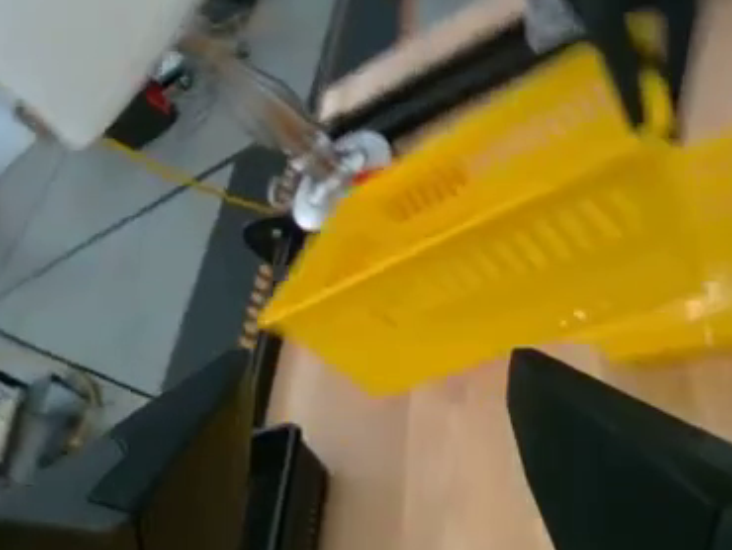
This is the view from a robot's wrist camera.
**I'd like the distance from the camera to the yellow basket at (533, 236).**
7.4 inches

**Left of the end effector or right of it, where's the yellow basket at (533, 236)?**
Right

